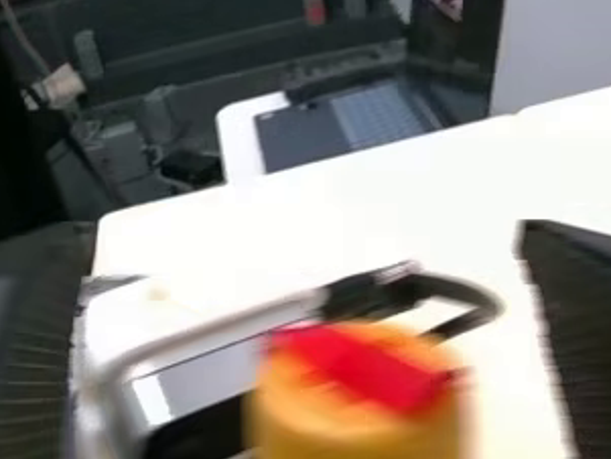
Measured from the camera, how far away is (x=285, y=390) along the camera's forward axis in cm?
10.5

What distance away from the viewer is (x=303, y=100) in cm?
118.5

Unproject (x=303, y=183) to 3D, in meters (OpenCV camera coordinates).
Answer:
(-0.002, -0.037, 0.674)

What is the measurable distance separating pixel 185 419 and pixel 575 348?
6.9 centimetres

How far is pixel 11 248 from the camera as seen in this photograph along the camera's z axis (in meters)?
0.084

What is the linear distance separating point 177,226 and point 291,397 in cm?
57.2

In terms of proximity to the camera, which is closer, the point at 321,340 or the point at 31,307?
the point at 31,307

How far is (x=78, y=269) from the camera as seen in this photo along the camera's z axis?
98mm

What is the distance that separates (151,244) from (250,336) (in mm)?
519

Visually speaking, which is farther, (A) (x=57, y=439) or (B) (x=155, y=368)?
(B) (x=155, y=368)

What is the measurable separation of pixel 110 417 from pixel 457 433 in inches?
2.72

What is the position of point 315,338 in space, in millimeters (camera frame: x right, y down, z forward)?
(1, 15, 113)

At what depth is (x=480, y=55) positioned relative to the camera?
92.7 cm

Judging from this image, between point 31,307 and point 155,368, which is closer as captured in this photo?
point 31,307

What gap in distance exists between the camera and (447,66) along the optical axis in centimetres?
102.8

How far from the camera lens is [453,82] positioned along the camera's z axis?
1.012 meters

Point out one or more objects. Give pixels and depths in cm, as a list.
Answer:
- yellow cap (362, 439): 9.9 cm

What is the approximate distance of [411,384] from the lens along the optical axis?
0.344 ft
